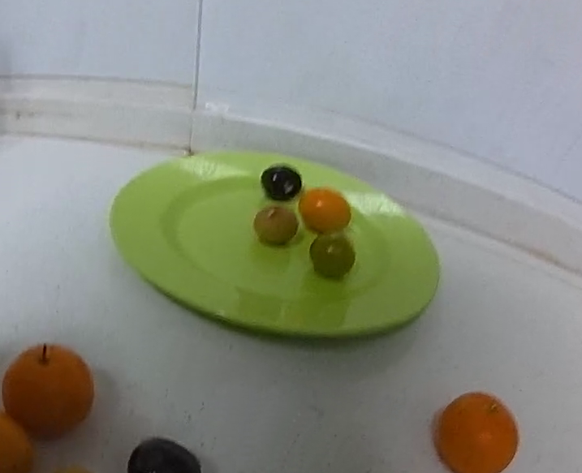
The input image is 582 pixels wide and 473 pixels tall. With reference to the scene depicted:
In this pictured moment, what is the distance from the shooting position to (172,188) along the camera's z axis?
35.6 cm

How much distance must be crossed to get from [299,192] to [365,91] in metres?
0.11

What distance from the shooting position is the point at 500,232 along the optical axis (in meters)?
0.43

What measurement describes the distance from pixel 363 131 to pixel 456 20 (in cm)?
13.1

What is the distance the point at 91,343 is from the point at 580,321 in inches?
14.39

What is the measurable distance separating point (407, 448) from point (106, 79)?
0.40 metres

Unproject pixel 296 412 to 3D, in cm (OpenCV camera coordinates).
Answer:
(0.4, 8.0, 22.2)

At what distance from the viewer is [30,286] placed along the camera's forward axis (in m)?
0.26

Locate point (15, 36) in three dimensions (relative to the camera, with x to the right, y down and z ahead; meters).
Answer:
(-0.250, -0.217, 0.421)

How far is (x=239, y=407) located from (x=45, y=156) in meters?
0.32

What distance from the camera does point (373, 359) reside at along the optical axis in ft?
0.87

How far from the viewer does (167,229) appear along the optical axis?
0.32m

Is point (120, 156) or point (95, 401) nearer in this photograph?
point (95, 401)

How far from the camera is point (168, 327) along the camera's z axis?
25.3cm

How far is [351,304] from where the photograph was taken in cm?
28.2

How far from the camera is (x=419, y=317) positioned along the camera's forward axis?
12.08 inches

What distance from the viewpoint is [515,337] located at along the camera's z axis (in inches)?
12.49

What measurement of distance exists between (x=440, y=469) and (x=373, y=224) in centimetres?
19.5

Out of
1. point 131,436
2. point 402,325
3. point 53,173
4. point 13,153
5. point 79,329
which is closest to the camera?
point 131,436

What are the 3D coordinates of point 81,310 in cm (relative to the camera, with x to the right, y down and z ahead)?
(-11.2, 3.8, 25.1)

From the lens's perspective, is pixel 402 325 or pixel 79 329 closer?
pixel 79 329

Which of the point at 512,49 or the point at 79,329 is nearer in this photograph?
the point at 79,329

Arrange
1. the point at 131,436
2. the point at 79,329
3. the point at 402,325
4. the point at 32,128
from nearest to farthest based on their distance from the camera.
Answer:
1. the point at 131,436
2. the point at 79,329
3. the point at 402,325
4. the point at 32,128
